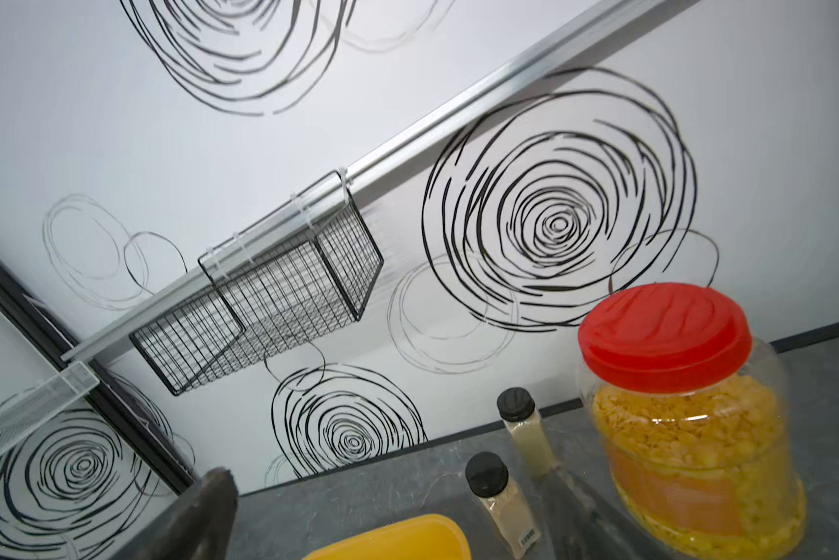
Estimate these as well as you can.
Looking at this image, which object is farther from the gripper's fingertips: the red lid or the shallow yellow plastic tray at 423,544?
=> The shallow yellow plastic tray.
Assuming the red-lidded jar stays put, should the shallow yellow plastic tray at 423,544 be carried down or up in the picture to reach it?
=> Up.
Moving the shallow yellow plastic tray at 423,544 toward the red-lidded jar: is that a move to the left or to the right in this view?
=> Right.
When the shallow yellow plastic tray at 423,544 is the comparison point, does the red-lidded jar sit closer to the camera or farther from it?
=> Closer.
